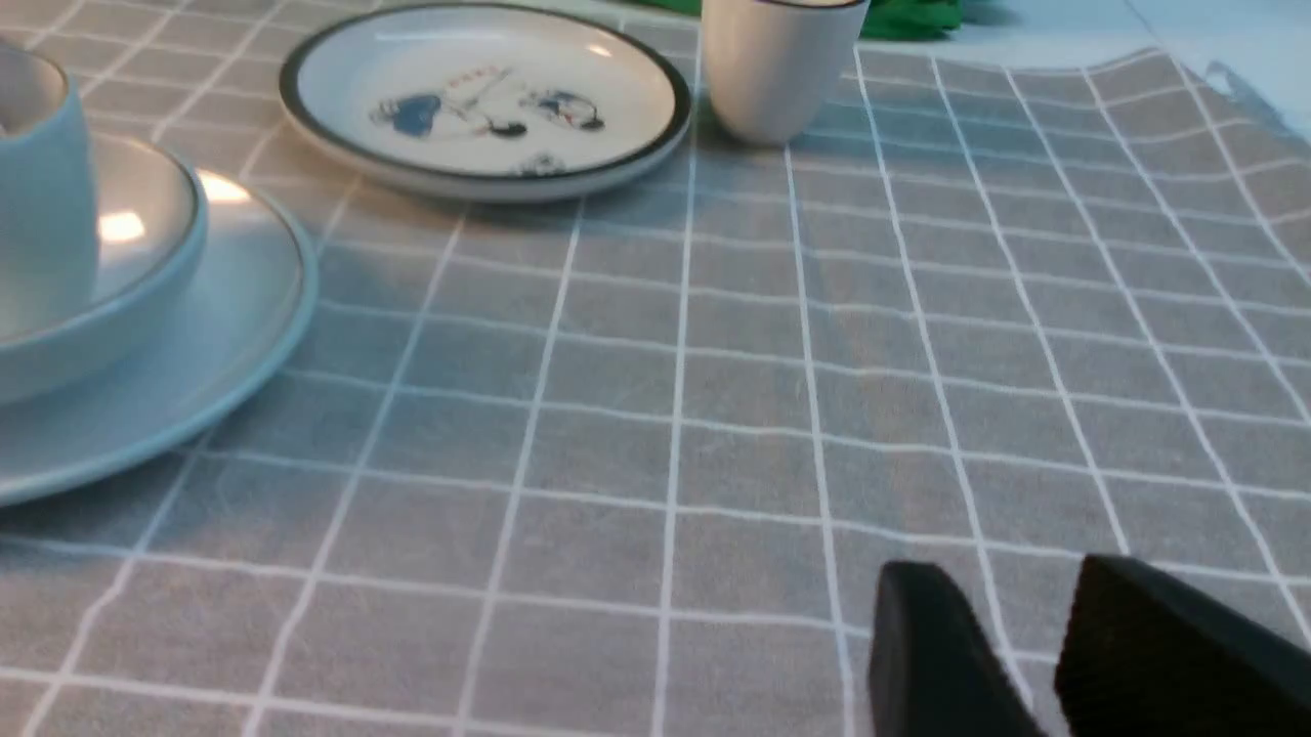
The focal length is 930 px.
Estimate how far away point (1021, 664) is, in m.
0.264
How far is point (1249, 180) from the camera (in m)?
0.499
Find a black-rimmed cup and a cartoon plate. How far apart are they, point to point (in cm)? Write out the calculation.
Black-rimmed cup: pixel (777, 71), depth ≈ 43.3 cm
Cartoon plate: pixel (482, 91), depth ≈ 47.3 cm
Difference in the image plane ≈ 14.5 cm
Depth difference = 47.3 - 43.3 = 4.0 cm
Distance = sqrt(difference in the image plane^2 + depth difference^2) = sqrt(14.5^2 + 4.0^2) = 15.0 cm
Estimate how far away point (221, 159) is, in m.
0.407
